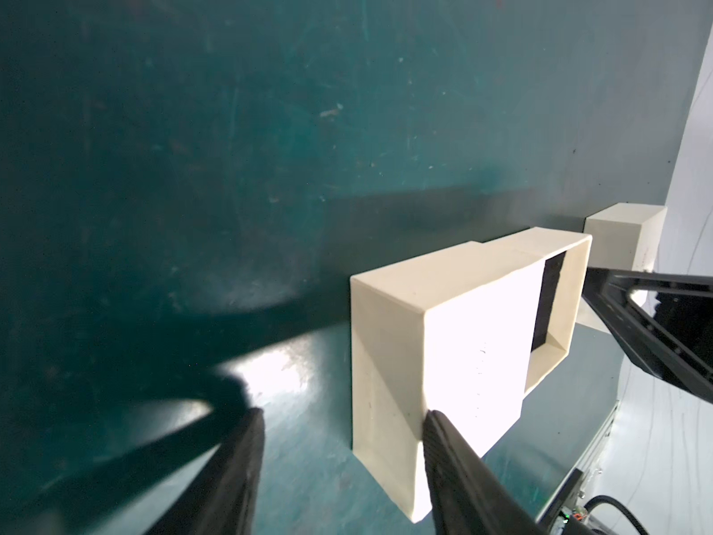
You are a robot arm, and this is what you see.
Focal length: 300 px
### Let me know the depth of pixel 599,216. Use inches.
10.2

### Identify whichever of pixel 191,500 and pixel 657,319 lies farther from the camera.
pixel 657,319

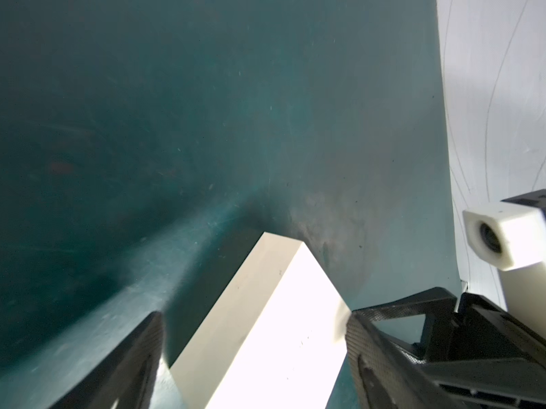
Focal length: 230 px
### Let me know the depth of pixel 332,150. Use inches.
8.2

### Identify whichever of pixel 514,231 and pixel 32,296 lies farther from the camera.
pixel 514,231

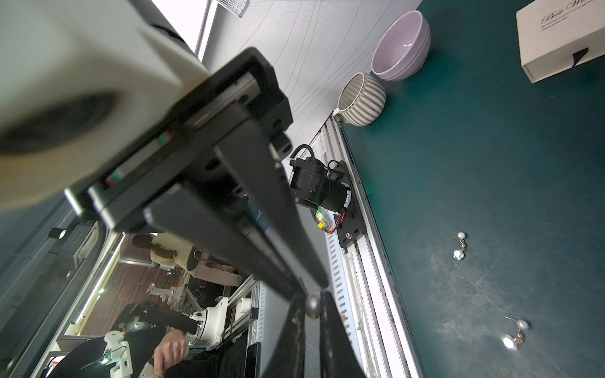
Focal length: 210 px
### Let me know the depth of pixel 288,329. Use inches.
2.8

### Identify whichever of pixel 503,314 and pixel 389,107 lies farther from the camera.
pixel 389,107

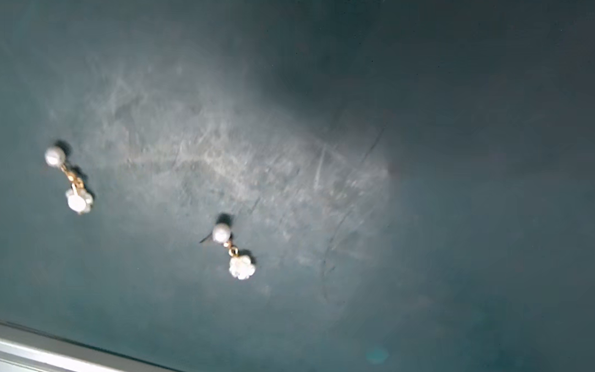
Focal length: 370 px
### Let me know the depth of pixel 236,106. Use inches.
5.6

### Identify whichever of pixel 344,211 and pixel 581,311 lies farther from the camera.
pixel 581,311

